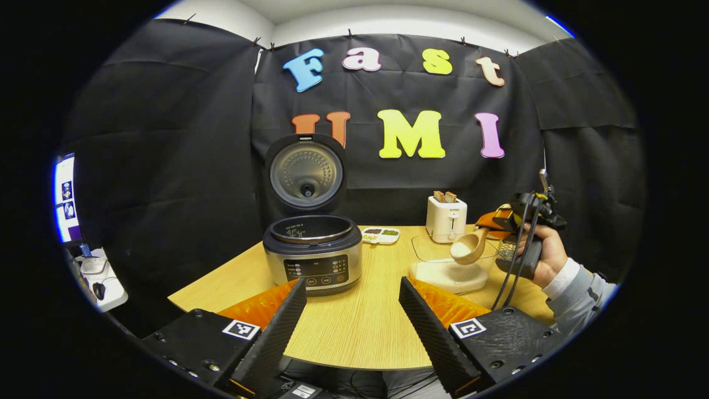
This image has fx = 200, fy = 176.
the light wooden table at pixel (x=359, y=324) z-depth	30.2 centimeters
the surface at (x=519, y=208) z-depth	23.3 centimeters
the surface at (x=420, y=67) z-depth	87.7 centimeters
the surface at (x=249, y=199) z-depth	101.3 centimeters
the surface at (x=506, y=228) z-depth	28.1 centimeters
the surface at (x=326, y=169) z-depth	53.0 centimeters
